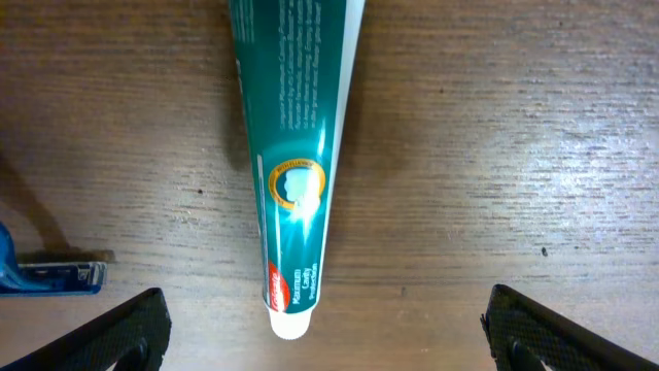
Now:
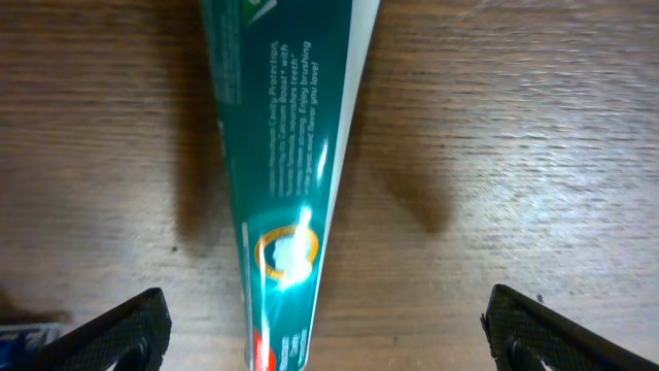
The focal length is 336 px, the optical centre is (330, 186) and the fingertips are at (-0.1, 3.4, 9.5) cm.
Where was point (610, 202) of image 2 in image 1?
[610, 150]
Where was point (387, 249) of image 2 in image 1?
[392, 195]
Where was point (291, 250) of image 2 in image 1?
[301, 183]
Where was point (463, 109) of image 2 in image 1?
[461, 54]
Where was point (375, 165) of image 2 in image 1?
[378, 110]
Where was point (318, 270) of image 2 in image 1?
[326, 205]
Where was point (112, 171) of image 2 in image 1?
[147, 116]
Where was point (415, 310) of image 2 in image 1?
[422, 260]
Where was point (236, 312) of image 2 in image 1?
[255, 256]
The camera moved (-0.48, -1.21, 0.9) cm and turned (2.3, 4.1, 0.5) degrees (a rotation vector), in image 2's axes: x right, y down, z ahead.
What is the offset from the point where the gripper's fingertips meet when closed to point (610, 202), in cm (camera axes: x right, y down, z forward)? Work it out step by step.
Same point in image 1: (610, 150)
Lens distortion: small
Without the rotation = (610, 150) rotated by (-2.3, -4.1, -0.5) degrees = (570, 163)
Shift in x = 570 − 610 = -40 px
Pixels from centre = 570 − 330 = 240 px
Depth = (focal length × move right − pixels from centre × move ahead) / shift = (336 × (-0.48) − 240 × 0.9) / (-40) = (-161.28 − 216) / (-40) = -377.28 / (-40) = 9.4 cm
Right of the camera ≈ 8.0 cm
Down from the camera ≈ 0.5 cm
From the fingertips = (right, down, depth) − fingertips = (8.0, 0.5, 9.4) − (-0.1, 3.4, 9.5) = (8.1, -2.9, -0.1) cm
Would closing now pinch that exact spot? no
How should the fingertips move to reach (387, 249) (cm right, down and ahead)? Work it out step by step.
Same point in image 1: (392, 195)
Lens distortion: small
Without the rotation = (392, 195) rotated by (-2.3, -4.1, -0.5) degrees = (368, 208)
Shift in y = 208 − 249 = -41 px
Pixels from centre = 208 − 186 = 22 px
Depth = (focal length × move down − pixels from centre × move ahead) / shift = (336 × (-1.21) − 22 × 0.9) / (-41) = (-406.56 − 19.8) / (-41) = -426.36 / (-41) = 10.4 cm
Right of the camera = (x − centre x) × depth / focal length = (387 − 330) × 10.4 / 336 = 1.8 cm
Down from the camera = (y − centre y) × depth / focal length = (249 − 186) × 10.4 / 336 = 2.0 cm
From the fingertips = (right, down, depth) − fingertips = (1.8, 2.0, 10.4) − (-0.1, 3.4, 9.5) = (1.9, -1.4, 0.9) cm
Would closing now pinch that exact spot? maybe
